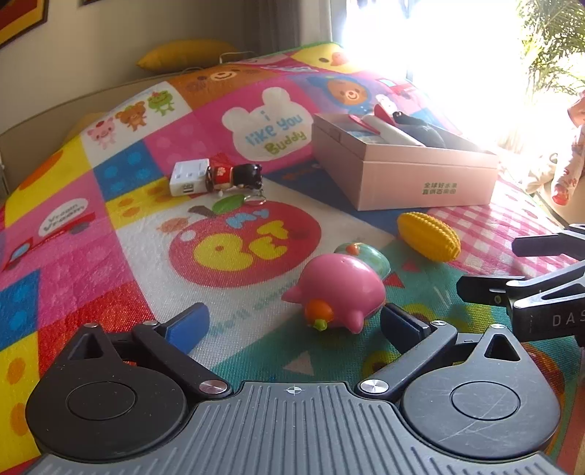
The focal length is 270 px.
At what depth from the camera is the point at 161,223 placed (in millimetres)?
249

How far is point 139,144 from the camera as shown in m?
0.365

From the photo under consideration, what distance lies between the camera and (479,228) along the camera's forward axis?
0.781 feet

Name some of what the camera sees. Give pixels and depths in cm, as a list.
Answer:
- yellow corn toy (428, 236): 18.8 cm
- pink box (421, 183): 25.6 cm
- white charger (187, 179): 29.6 cm
- doll keychain (234, 177): 29.3 cm
- play mat (110, 263): 19.6 cm

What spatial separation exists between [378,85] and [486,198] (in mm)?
373

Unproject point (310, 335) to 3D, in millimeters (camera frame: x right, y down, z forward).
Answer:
(10, 53, 146)

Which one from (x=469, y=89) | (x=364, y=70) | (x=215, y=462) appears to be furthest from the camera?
(x=469, y=89)

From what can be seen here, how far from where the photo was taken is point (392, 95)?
1.678 ft

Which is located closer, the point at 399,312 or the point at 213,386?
the point at 213,386

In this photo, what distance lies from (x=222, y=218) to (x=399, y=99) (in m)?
0.494

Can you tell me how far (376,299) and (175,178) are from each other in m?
0.278

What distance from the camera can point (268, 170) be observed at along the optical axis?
1.199 feet

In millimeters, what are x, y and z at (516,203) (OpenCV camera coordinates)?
(337, -57, 308)

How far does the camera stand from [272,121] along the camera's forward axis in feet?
1.393

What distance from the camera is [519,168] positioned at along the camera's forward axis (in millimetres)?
1135

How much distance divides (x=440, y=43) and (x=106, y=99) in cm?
243.9

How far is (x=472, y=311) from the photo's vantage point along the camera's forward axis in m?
0.152

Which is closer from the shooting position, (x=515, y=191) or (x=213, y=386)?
(x=213, y=386)
